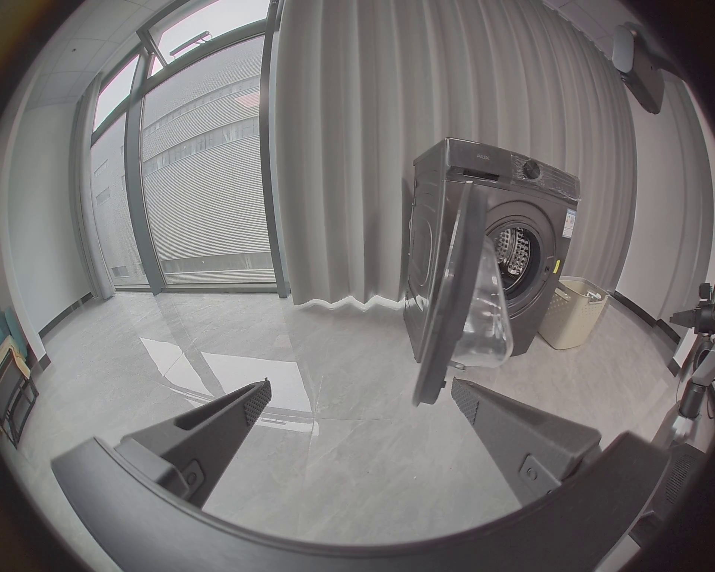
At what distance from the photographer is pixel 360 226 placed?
3.343 feet

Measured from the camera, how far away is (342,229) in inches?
42.33

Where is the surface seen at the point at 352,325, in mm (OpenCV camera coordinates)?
(-26, 225, 1061)

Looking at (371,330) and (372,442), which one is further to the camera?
(371,330)

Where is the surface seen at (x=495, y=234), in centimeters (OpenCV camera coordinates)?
(44.1, -16.2, 52.5)

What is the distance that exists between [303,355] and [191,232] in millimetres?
1427

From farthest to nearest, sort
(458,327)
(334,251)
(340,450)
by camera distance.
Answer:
(334,251)
(340,450)
(458,327)

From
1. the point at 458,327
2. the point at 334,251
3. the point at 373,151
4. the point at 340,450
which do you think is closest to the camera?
the point at 458,327

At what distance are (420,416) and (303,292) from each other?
0.937 m

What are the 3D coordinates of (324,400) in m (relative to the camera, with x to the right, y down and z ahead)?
(-0.117, 0.425, 0.643)

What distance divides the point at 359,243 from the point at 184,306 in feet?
4.739

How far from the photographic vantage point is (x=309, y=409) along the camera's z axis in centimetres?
60.7

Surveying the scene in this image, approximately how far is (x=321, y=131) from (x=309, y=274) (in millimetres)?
802

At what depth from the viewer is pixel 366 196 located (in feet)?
3.117

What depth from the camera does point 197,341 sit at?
887mm

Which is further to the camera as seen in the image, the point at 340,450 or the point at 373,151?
the point at 373,151

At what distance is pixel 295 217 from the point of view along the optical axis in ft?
3.307

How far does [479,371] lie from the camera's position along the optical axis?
0.722 metres

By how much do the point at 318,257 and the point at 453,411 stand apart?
1.003 m

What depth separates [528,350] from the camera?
30.67 inches

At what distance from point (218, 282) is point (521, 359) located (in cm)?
219.6

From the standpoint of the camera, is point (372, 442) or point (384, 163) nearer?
point (372, 442)

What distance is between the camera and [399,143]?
0.810 m
